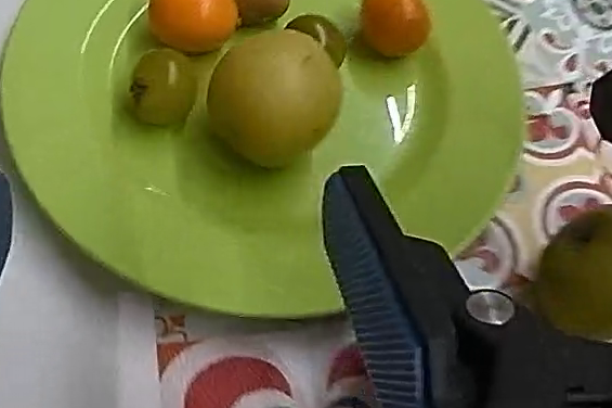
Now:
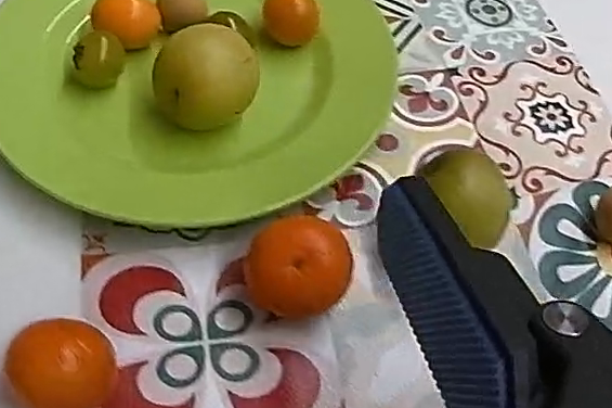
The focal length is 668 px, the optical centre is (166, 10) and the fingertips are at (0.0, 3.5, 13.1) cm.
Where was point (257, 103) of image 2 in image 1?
[344, 129]
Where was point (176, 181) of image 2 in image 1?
[275, 248]
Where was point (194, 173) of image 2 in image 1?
[292, 230]
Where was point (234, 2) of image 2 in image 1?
out of view
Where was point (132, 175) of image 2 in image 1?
[213, 235]
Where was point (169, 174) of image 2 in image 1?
[261, 232]
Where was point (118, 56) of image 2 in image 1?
[190, 70]
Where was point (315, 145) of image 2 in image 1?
[444, 192]
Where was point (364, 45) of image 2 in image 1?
[482, 57]
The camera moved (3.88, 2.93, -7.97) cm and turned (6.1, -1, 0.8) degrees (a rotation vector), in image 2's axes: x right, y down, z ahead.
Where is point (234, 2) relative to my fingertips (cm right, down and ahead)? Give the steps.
Match in image 1: out of view, so can't triangulate
Depth by eye ~ 39.4 cm
Right of the camera = (x - centre x) * depth / focal length = (234 - 166) * 39.4 / 668 = 4.0 cm
Down from the camera = (y - centre y) * depth / focal length = (2 - 10) * 39.4 / 668 = -0.5 cm
Offset = (right, down, depth) - fingertips = (4.0, -0.5, 39.4) - (0.0, 3.5, 13.1) = (4.0, -4.0, 26.3) cm
If I closed now, would that point be between the fingertips? no
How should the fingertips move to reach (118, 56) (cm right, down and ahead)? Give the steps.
Match in image 1: (190, 70)
Lens distortion: small
Without the rotation = (190, 70) rotated by (-6.1, 1, -0.8) degrees = (204, 142)
Disparity in x = 204 - 118 = 86 px
Pixels from centre = 204 - 166 = 38 px
Depth = (focal length * move right - pixels from centre * move ahead) / disparity = (668 * 3.88 - 38 * (-7.97)) / 86 = (2591.84 - (-302.86)) / 86 = 2894.7 / 86 = 33.7 cm
Right of the camera = (x - centre x) * depth / focal length = (118 - 166) * 33.7 / 668 = -2.4 cm
Down from the camera = (y - centre y) * depth / focal length = (56 - 10) * 33.7 / 668 = 2.3 cm
Offset = (right, down, depth) - fingertips = (-2.4, 2.3, 33.7) - (0.0, 3.5, 13.1) = (-2.4, -1.2, 20.6) cm
If I closed now, would that point be between the fingertips? no
